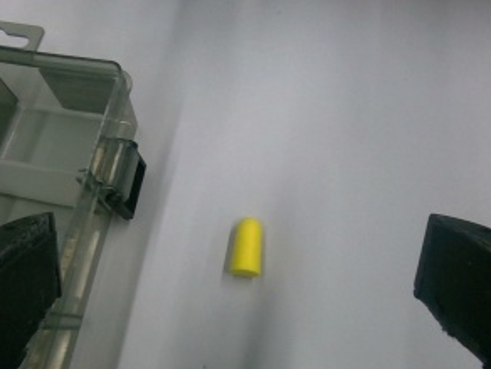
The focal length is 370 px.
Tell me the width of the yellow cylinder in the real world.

0.4in

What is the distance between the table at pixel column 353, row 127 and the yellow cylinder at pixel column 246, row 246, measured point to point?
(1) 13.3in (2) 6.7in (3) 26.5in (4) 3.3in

4

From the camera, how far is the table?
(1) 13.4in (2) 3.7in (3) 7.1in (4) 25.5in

3

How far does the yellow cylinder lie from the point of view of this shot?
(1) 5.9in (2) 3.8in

1

